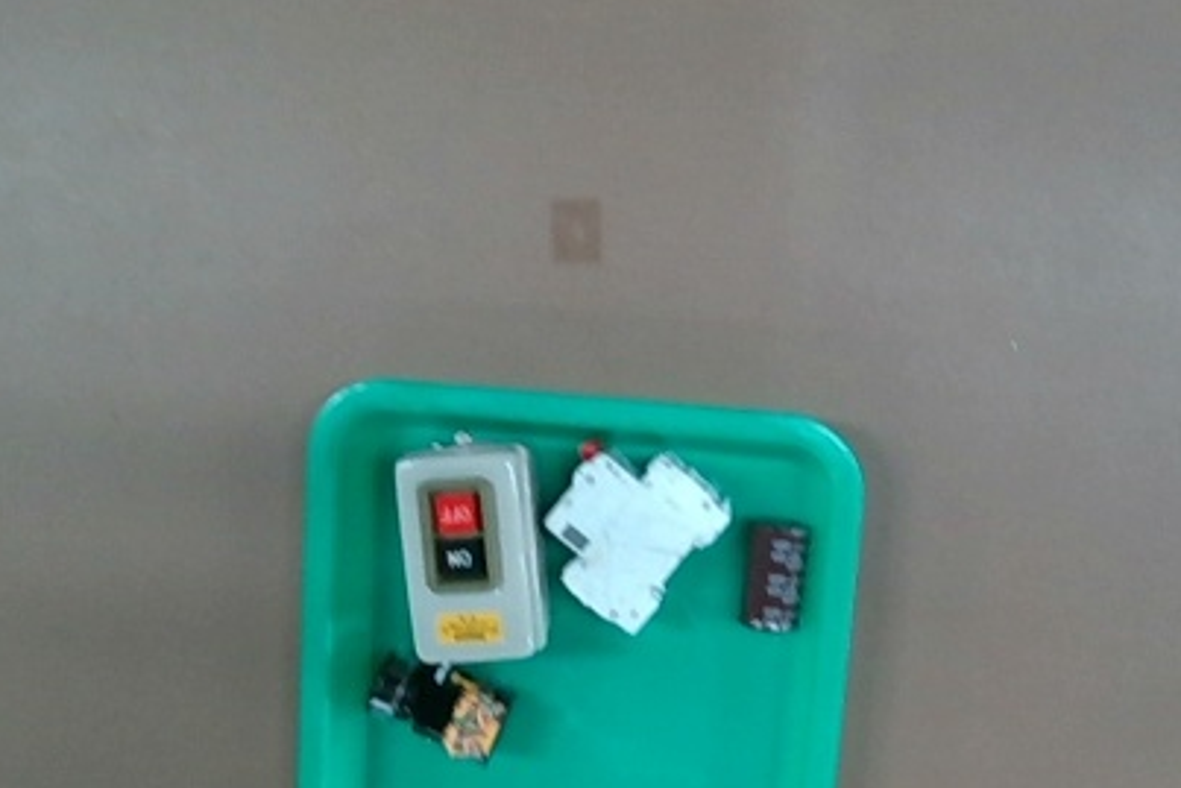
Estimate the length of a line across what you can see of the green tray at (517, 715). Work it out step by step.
True size ~ 26.2 cm
Edges: (302, 695), (836, 746)
Size in the image = sqrt((836 - 302)**2 + (746 - 695)**2) = 536 px
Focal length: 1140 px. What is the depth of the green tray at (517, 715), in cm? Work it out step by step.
Depth = focal length * true size / size in the image = 1140 * 26.2 / 536 = 55.7 cm
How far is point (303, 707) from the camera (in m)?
0.558
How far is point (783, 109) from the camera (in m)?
0.532
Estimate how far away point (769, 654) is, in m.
0.567
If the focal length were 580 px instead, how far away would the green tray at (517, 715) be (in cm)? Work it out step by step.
Depth = focal length * true size / size in the image = 580 * 26.2 / 536 = 28.4 cm
